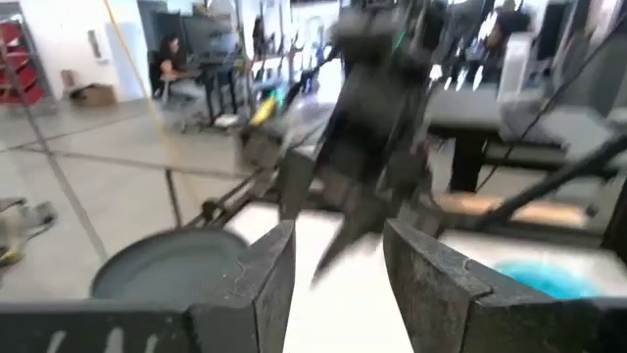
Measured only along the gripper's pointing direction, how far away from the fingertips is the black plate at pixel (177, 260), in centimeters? 31.1
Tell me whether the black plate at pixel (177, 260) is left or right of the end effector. left
